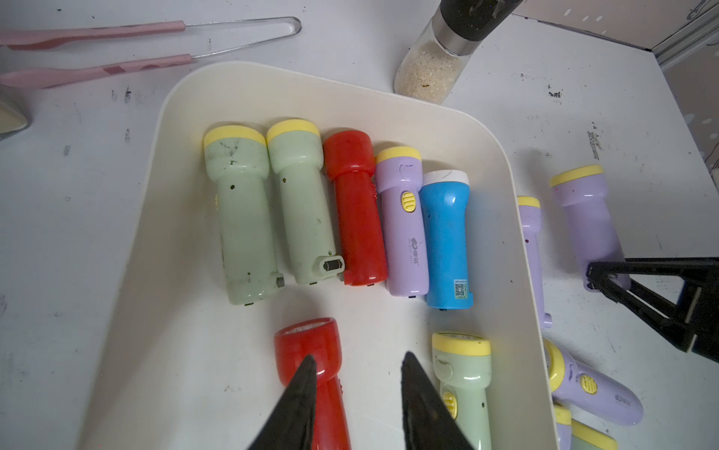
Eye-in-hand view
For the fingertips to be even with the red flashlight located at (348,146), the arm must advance 15 cm.
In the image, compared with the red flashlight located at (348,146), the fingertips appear lower.
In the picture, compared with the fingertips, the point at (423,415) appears lower.
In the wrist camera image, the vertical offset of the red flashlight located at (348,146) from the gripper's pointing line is 4 cm up.
